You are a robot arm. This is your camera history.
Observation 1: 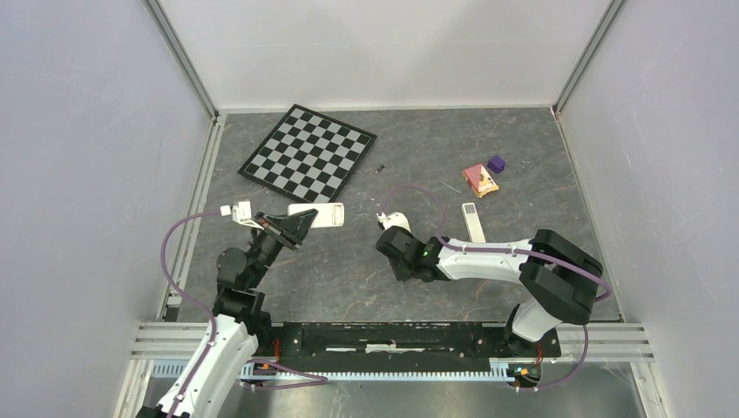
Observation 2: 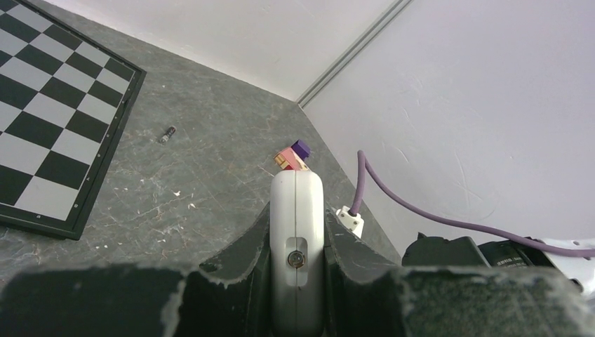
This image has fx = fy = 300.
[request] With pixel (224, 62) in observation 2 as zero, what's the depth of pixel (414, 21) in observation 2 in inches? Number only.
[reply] 4.7
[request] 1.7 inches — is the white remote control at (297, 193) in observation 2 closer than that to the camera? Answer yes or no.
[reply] No.
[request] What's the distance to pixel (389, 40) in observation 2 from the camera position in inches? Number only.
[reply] 35.8
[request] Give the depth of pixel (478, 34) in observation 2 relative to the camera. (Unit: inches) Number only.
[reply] 30.8
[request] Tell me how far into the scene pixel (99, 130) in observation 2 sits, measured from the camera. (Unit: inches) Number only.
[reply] 13.7
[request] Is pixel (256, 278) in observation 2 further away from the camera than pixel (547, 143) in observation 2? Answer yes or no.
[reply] No.
